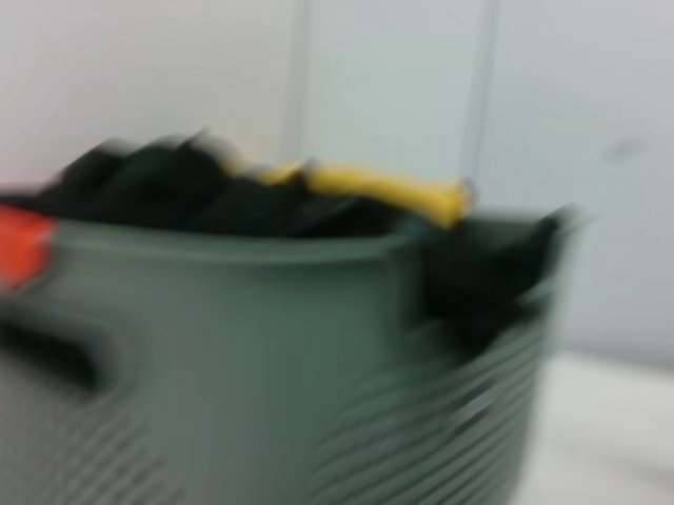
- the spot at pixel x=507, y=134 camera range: 31.9 inches
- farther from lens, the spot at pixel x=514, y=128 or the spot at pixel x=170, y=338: The spot at pixel x=514, y=128
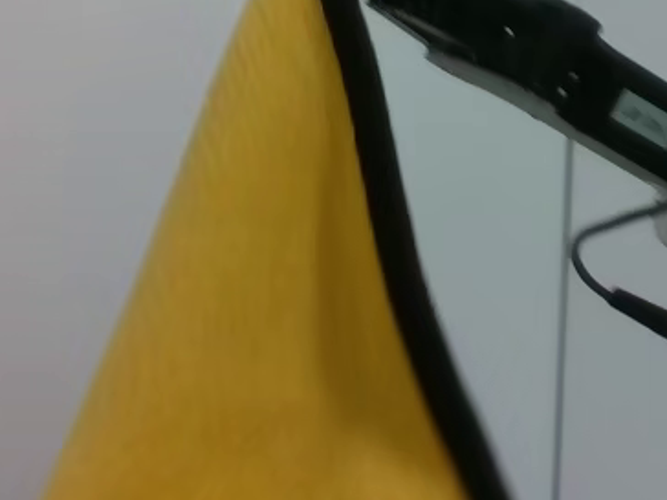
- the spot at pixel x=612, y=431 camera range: 34.8 inches
